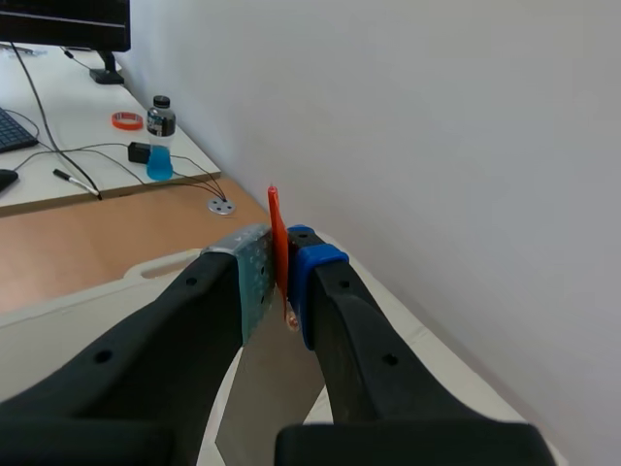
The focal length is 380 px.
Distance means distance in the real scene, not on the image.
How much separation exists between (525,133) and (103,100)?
1308mm

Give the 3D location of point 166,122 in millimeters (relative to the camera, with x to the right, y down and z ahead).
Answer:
(-370, -268, 935)

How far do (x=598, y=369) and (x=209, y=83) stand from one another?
1.12 meters

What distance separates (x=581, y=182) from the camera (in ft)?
1.68

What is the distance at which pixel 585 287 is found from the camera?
1.763 ft

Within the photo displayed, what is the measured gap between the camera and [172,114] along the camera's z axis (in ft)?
3.07

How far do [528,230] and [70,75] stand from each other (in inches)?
61.21

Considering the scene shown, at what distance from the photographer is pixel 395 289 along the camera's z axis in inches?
31.31

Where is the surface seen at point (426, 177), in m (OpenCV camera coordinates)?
(0.197, -0.096, 0.679)

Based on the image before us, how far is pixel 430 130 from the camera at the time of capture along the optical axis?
2.139ft

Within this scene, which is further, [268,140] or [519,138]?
[268,140]

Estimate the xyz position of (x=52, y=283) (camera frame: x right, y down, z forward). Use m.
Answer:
(-0.501, 0.101, 0.715)

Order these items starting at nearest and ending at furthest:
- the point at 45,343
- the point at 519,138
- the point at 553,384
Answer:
the point at 45,343
the point at 519,138
the point at 553,384

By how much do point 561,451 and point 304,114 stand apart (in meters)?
0.80

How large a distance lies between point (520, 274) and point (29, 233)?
94.8 cm

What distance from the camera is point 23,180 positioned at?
0.89 meters

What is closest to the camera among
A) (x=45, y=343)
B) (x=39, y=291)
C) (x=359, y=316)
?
(x=359, y=316)

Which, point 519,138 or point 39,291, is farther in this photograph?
point 39,291

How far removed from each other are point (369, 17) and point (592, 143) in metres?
0.42

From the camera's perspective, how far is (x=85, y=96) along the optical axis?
127.2 centimetres

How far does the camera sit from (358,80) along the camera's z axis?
0.73 metres

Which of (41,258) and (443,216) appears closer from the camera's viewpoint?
(443,216)

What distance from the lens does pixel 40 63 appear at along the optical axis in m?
1.37
